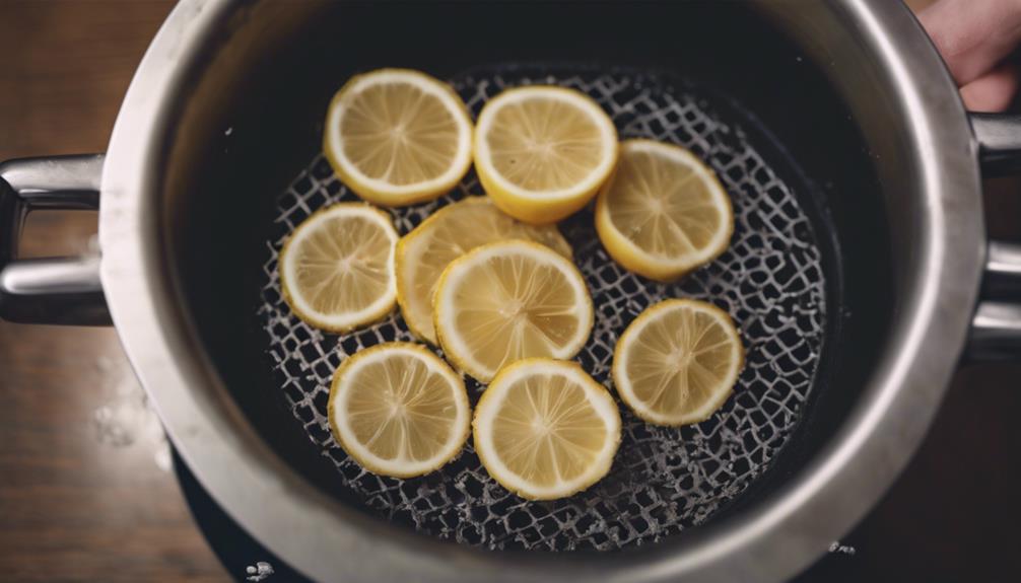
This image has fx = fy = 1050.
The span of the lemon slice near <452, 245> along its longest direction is 6.3 cm.
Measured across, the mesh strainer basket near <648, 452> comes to 20.4 cm.
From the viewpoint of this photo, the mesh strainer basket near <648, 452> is 38.6 cm away.
